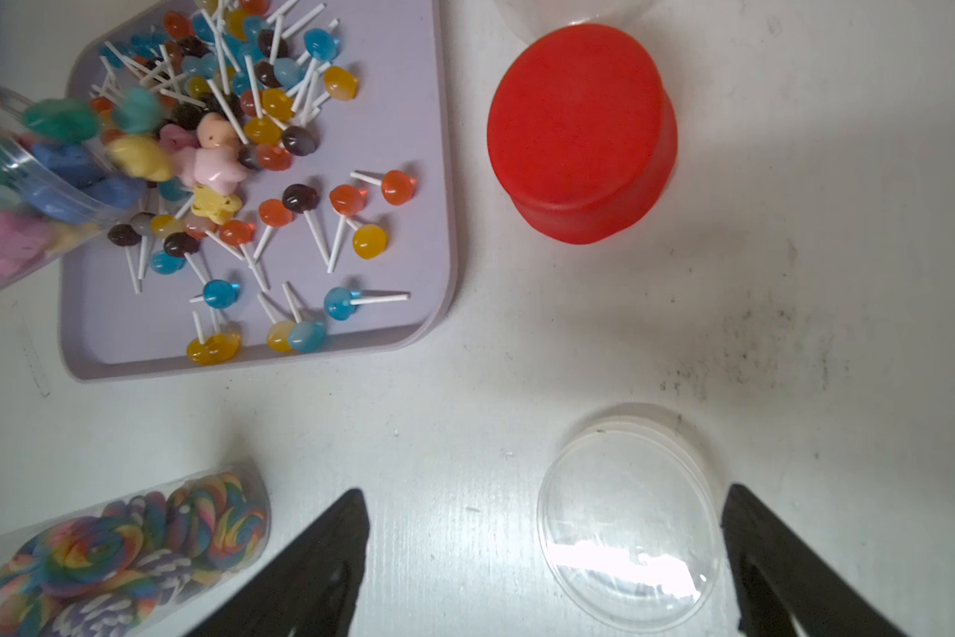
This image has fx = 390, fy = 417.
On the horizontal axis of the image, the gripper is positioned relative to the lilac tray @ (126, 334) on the right.
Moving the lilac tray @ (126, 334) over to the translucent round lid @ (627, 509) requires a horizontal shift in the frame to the right.
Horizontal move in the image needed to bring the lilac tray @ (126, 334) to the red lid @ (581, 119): right.
